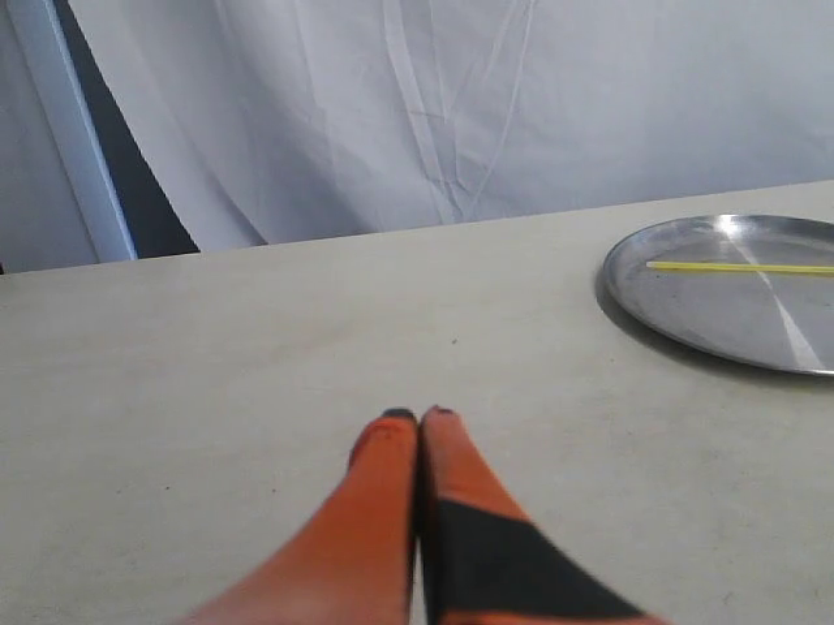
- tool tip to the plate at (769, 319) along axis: 33.6 cm.
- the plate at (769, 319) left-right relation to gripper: Right.
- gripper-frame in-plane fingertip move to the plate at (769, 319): Right 25.9 cm, then down 12.0 cm.
